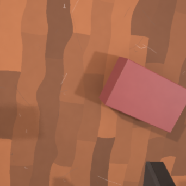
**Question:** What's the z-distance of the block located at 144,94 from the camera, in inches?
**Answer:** Approximately 5.8 in

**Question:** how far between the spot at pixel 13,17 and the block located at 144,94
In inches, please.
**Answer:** Approximately 4.0 in

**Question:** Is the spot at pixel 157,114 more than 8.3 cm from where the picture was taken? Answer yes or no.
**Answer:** Yes

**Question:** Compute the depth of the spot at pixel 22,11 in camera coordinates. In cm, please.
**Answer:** Approximately 13.4 cm

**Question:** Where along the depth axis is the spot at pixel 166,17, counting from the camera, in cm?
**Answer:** Approximately 15.5 cm

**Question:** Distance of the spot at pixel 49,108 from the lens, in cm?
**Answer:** Approximately 15.4 cm

